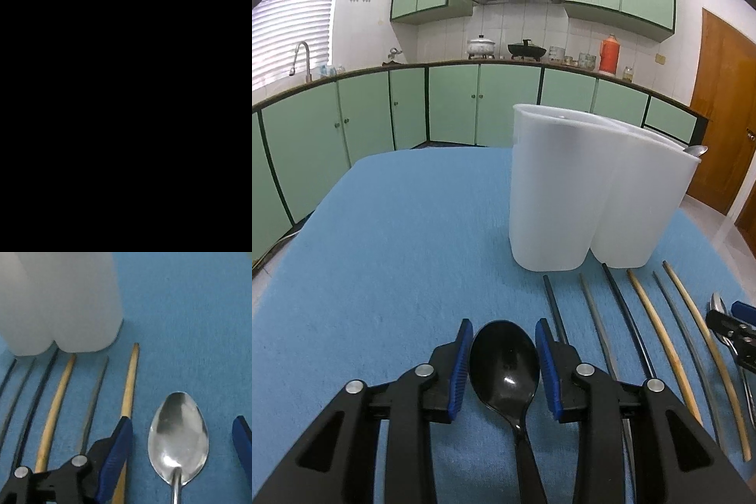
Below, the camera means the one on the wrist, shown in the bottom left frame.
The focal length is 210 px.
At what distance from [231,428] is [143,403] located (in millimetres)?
62

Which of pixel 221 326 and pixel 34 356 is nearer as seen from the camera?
pixel 221 326

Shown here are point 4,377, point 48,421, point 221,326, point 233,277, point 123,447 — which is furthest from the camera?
point 233,277

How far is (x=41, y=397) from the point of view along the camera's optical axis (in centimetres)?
17.6

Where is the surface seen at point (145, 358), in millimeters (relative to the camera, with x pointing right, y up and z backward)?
(16, 16, -173)

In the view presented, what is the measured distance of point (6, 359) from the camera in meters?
0.231

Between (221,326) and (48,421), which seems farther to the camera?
(221,326)

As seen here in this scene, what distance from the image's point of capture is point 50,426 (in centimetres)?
15.0

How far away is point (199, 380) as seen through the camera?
147mm

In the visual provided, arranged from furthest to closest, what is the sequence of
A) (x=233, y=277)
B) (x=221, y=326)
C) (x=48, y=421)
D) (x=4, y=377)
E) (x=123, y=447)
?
(x=233, y=277) → (x=4, y=377) → (x=221, y=326) → (x=48, y=421) → (x=123, y=447)

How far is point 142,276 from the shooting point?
0.270 metres

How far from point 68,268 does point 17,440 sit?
139 mm

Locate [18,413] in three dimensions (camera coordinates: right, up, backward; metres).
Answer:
(-0.101, -0.032, -0.173)

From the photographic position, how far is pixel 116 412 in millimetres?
149

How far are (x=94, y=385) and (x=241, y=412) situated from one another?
0.371ft

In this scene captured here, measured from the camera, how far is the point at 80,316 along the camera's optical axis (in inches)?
6.56

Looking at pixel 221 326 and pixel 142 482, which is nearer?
pixel 142 482

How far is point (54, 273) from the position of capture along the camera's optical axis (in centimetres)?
13.4

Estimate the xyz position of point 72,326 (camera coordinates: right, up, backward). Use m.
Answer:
(-0.048, 0.043, -0.175)

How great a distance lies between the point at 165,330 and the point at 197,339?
33 mm

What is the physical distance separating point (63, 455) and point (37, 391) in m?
0.070

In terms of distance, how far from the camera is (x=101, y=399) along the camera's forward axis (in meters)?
0.159

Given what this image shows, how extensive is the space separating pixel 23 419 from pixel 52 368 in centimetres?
5.5
